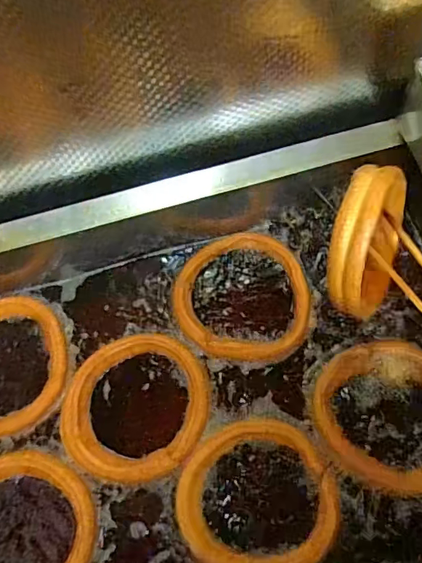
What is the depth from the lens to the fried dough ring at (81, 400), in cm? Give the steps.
Opposite edges: (61, 406), (210, 406)
True size across the view ≈ 19.4 cm
Size in pixels = 210 − 61 = 149 px
Focal length ≈ 480 px
Distance = focal length × true size ÷ size in pixels = 480 × 19.4 ÷ 149 = 62.5 cm
